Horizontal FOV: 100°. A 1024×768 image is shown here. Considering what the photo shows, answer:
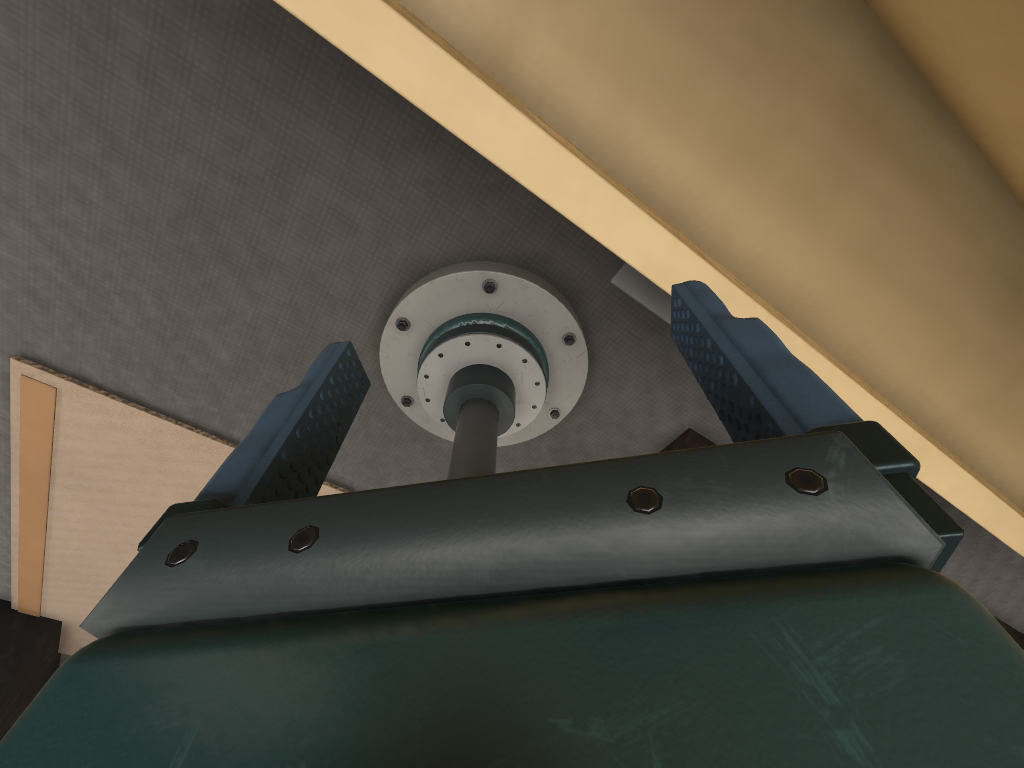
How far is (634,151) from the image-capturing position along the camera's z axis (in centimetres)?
36.6

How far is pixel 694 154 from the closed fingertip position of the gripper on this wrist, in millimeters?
322

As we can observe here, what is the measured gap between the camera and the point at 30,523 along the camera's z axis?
3.597 feet

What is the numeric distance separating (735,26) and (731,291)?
21.5 centimetres

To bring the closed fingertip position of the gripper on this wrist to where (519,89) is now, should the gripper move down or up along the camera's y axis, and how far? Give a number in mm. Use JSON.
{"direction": "up", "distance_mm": 219}

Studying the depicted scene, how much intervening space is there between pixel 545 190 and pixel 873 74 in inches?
12.25

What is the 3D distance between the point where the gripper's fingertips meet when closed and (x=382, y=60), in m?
0.16

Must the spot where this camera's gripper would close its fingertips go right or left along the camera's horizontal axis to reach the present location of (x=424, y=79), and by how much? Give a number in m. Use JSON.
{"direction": "left", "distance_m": 0.042}

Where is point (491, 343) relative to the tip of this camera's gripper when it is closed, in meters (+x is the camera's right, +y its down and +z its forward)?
(-0.031, -0.048, 0.525)

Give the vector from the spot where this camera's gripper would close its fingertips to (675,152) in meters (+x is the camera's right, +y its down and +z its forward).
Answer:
(0.141, -0.181, 0.214)

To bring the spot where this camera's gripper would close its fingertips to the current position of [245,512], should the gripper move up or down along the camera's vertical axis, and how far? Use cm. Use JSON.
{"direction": "down", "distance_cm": 3.8}

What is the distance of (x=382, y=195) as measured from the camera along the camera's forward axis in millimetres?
656

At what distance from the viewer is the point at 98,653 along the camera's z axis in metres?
0.06

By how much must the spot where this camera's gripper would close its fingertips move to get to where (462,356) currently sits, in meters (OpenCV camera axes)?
(-0.079, -0.028, 0.539)

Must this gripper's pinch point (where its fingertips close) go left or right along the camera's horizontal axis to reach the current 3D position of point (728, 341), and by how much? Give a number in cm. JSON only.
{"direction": "right", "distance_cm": 5.5}

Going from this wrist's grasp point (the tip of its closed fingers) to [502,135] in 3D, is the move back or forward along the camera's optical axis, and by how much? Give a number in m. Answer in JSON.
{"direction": "forward", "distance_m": 0.070}

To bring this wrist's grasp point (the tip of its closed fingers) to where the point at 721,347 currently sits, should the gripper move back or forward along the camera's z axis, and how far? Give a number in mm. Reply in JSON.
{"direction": "back", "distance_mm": 46}

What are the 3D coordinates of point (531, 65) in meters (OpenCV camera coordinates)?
(0.015, -0.248, 0.333)

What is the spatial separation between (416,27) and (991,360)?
0.66 metres

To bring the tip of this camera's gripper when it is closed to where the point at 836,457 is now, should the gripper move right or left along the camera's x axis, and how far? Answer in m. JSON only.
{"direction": "right", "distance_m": 0.045}
